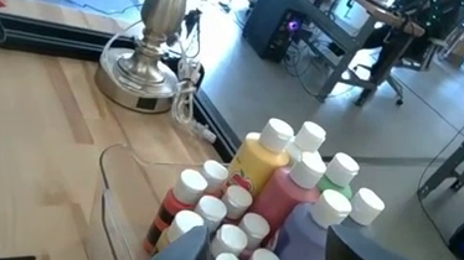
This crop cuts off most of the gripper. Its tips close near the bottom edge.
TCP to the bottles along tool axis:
244 millimetres.
